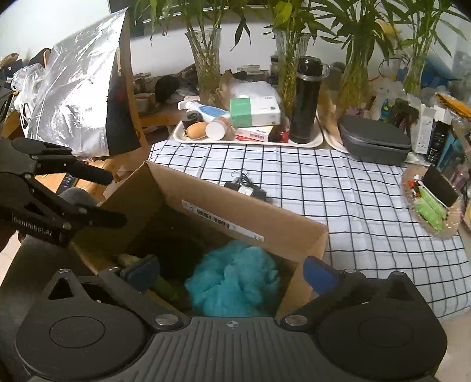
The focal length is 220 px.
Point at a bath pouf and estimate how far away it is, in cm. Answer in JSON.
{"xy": [235, 282], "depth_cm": 24.1}
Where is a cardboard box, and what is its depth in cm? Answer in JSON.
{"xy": [235, 212], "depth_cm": 26.8}
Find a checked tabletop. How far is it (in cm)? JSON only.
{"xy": [338, 188], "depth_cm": 46.3}
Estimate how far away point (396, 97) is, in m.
0.513
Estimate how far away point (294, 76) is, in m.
0.551
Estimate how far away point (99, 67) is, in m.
0.526
